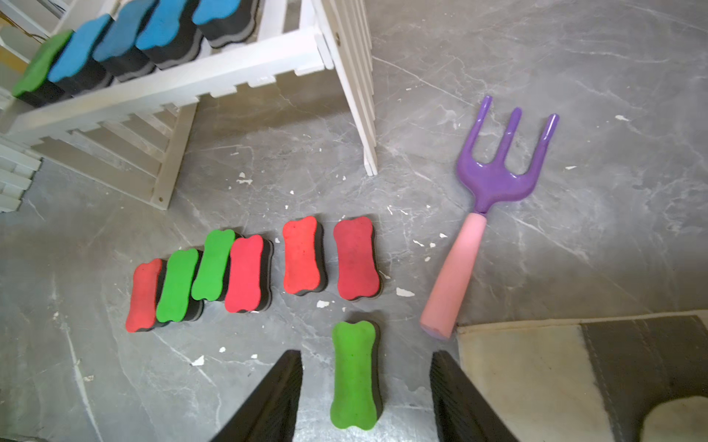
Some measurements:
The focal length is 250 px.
Lateral offset, tool tip to the pink handle at pixel 455,279? In inches, please. Return JSON. Count right as positive.
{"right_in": 3.0}
Along the gripper's forward direction, how far do the fingertips have left to the pink handle at pixel 455,279? In inches, please. Return JSON.
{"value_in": 3.9}
Operator question: how far should I jog the arm left/right and up/down to center on the lone green eraser at pixel 354,375? In inches, please. Return JSON. Positive means right and up.
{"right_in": -0.2, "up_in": -3.9}
